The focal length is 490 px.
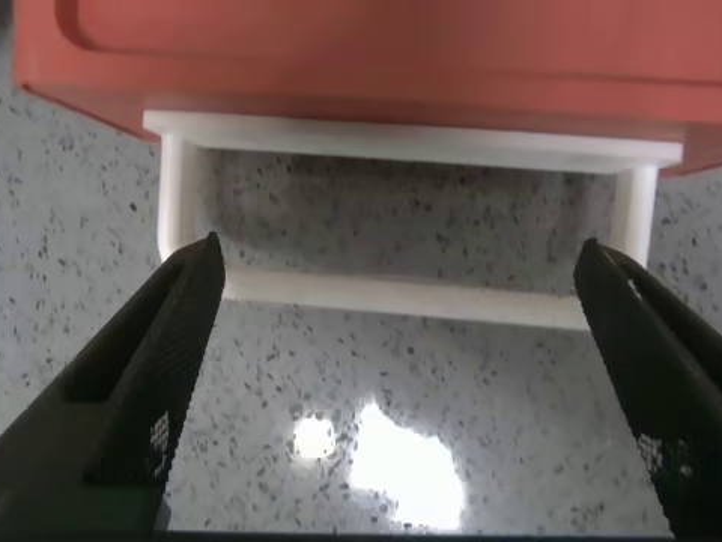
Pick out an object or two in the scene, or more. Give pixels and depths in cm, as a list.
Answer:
- tabletop (381, 452): 19.6 cm

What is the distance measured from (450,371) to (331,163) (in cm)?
9.4

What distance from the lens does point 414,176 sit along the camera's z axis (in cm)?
19.0

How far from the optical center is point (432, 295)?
0.15 m

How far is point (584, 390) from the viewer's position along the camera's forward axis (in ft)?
0.62

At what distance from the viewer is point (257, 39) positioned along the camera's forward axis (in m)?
0.12

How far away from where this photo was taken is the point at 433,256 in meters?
0.19

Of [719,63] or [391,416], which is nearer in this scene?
[719,63]

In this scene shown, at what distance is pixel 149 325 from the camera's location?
93mm

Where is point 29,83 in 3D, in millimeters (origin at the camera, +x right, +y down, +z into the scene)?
(-80, -45, 117)

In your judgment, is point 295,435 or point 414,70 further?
point 295,435

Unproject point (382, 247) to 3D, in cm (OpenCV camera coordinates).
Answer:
(0.9, -0.9, 19.2)

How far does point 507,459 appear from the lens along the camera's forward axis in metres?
0.19

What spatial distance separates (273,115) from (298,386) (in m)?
0.11

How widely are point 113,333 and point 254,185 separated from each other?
4.54 inches

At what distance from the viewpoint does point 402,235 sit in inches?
7.54

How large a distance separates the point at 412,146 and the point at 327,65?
0.04 meters

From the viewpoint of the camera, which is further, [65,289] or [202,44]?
[65,289]
